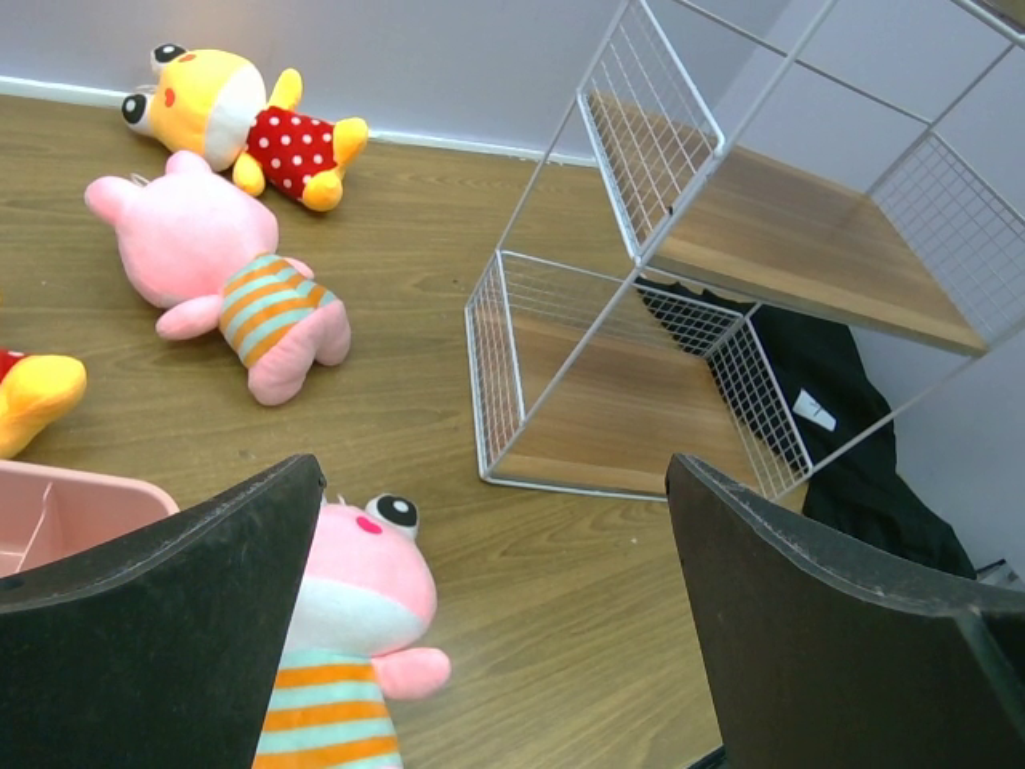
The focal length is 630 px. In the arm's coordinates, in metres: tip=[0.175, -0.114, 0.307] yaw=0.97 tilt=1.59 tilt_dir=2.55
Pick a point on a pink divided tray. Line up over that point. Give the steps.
Pink divided tray: pixel (58, 513)
Spot straight below the gripper: (318, 711)
Gap right in the image ≈ -0.149 m
Gap up in the image ≈ 0.082 m
Image right, in the arm's axes = (cos(yaw), sin(yaw)) = (cos(0.97), sin(0.97)) = (0.565, 0.825)
Image up, in the arm's axes = (-sin(yaw), cos(yaw)) = (-0.825, 0.565)
Move = gap right * image right + gap up * image up = -0.149 * (0.565, 0.825) + 0.082 * (-0.825, 0.565) = (-0.152, -0.077) m
New position = tip + move = (0.175, -0.114) + (-0.152, -0.077) = (0.023, -0.191) m
Distance to move = sqrt((-0.152)^2 + (-0.077)^2) = 0.170 m
Lined up to begin with (within 0.02 m)? 0.170 >= 0.02, so no
